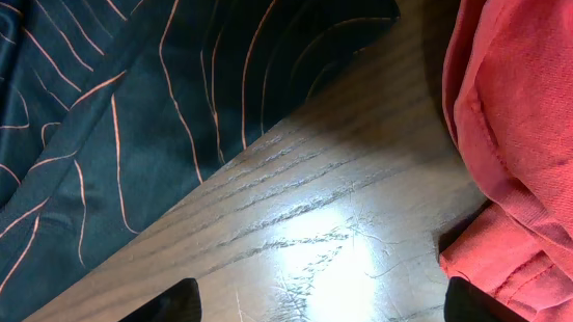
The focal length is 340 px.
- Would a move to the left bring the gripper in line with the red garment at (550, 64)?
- No.
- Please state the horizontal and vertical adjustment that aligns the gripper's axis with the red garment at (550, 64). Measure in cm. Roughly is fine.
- Right: 7 centimeters, up: 6 centimeters.
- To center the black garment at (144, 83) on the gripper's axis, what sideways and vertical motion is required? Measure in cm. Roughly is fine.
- Left: 6 centimeters, up: 5 centimeters.
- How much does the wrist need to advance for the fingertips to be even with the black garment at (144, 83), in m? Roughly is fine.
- 0.05 meters.
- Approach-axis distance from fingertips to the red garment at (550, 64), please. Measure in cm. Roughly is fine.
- 4 centimeters.
